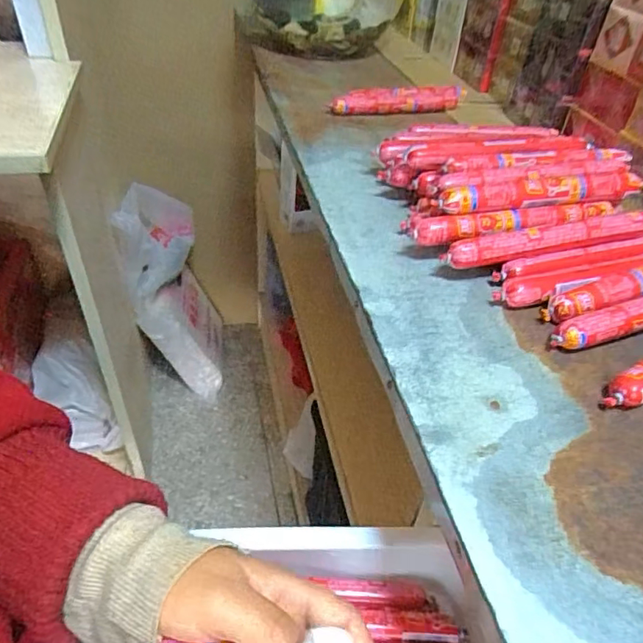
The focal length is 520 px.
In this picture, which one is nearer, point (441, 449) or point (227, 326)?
point (441, 449)

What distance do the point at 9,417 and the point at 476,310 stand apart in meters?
0.301

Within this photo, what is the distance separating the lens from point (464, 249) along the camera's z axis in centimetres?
34.9

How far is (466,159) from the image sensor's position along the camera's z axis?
0.401 metres

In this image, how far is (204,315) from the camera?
1341 mm

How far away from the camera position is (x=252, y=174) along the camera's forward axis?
1.198 m

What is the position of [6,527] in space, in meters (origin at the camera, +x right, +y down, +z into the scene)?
(-0.165, 0.107, 0.270)

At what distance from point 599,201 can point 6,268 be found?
1.207m

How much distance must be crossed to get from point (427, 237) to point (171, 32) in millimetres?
859

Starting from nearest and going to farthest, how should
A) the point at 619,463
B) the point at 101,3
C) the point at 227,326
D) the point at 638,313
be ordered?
the point at 619,463
the point at 638,313
the point at 101,3
the point at 227,326

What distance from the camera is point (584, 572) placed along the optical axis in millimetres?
214

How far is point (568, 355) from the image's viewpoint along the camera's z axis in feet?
1.030

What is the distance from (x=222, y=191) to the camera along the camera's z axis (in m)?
1.265

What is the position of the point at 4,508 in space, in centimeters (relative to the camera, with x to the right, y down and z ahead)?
(-16.8, 9.9, 27.4)

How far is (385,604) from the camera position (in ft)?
1.092

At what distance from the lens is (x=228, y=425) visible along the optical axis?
48.97 inches

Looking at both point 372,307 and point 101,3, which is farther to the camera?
point 101,3

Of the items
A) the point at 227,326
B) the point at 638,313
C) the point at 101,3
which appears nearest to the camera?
the point at 638,313

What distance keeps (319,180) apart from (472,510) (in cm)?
32.4

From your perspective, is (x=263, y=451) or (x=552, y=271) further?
(x=263, y=451)

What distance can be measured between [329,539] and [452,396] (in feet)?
0.425

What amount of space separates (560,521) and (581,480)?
1.12 inches

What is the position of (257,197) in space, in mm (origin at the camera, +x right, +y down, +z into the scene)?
(-153, -298, 1240)
